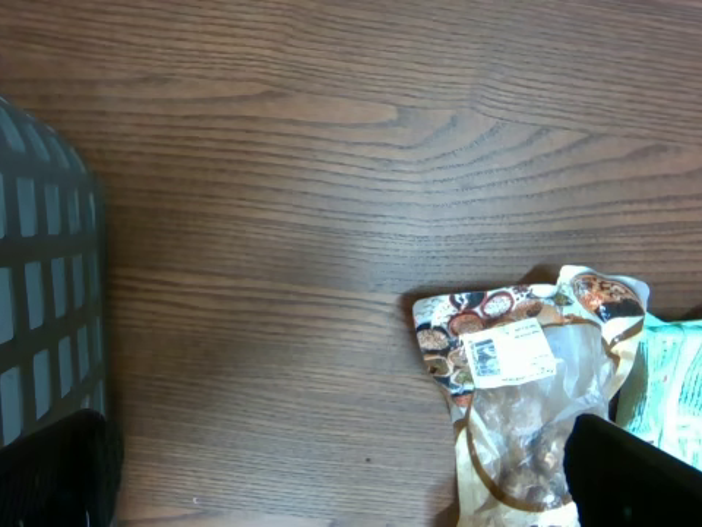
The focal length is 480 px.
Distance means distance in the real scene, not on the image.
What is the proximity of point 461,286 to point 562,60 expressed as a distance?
163mm

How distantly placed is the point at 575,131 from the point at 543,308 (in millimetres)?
122

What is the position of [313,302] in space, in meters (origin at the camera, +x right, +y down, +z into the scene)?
(-0.025, 0.026, 0.315)

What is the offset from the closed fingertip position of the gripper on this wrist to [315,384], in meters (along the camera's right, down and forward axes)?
(-0.021, 0.048, 0.226)

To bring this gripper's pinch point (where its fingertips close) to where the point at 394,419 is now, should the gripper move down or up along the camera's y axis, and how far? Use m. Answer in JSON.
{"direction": "down", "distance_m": 0.073}

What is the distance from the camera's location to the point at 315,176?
30.8 cm

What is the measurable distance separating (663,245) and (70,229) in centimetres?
36.8

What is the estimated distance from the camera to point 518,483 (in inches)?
12.38

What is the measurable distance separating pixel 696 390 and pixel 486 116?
225 millimetres

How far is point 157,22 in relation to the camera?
291 millimetres

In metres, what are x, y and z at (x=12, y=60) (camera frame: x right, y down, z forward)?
(-0.209, -0.125, 0.287)

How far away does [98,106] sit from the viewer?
0.293 m

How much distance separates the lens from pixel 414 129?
311 mm

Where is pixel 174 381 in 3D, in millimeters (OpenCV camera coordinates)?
(-118, 79, 313)

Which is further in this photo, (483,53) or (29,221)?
(483,53)

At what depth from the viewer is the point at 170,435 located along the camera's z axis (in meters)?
0.317

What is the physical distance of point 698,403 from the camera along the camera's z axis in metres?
0.313

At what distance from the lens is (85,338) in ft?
0.817

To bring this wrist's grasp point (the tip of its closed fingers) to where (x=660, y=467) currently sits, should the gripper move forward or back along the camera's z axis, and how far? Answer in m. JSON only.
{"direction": "back", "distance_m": 0.025}

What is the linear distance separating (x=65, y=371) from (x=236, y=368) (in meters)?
0.115

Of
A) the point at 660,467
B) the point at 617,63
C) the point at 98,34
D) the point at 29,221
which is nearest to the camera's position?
the point at 660,467

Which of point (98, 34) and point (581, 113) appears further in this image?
point (581, 113)

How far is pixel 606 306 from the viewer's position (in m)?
0.301

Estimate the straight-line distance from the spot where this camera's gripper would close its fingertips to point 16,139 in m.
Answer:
0.176

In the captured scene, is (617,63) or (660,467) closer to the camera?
(660,467)

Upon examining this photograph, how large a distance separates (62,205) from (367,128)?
182mm

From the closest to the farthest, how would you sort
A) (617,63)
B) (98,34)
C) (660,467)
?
1. (660,467)
2. (98,34)
3. (617,63)
